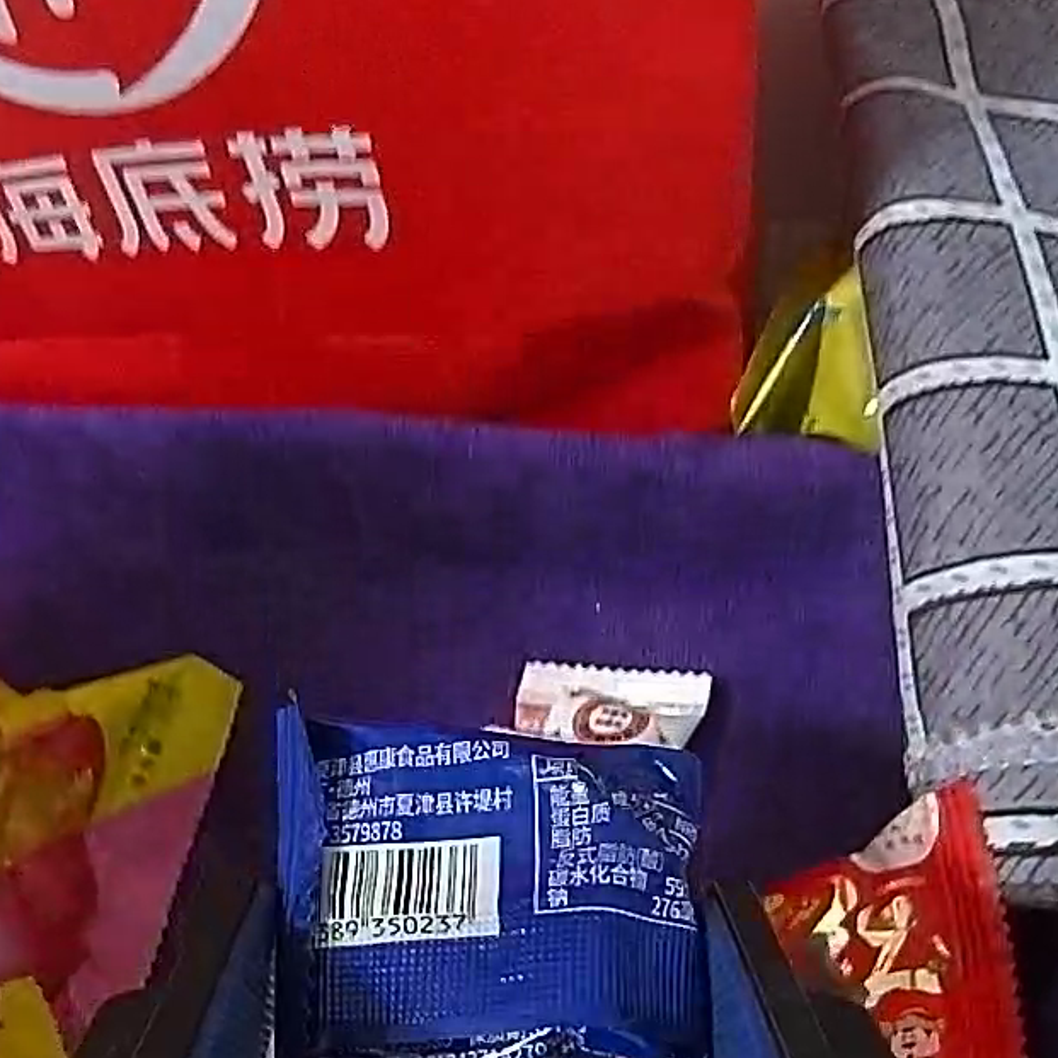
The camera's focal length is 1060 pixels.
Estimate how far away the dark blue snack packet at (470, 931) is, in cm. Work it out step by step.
Physical size ≈ 4.6 cm
Opposite edges: (283, 931), (701, 931)
Size in the image = 701 − 283 = 418 px
Depth = focal length × physical size ÷ size in the image = 1060 × 4.6 ÷ 418 = 11.7 cm
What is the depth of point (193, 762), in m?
0.207
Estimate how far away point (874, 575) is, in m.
0.191
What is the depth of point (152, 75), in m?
0.157
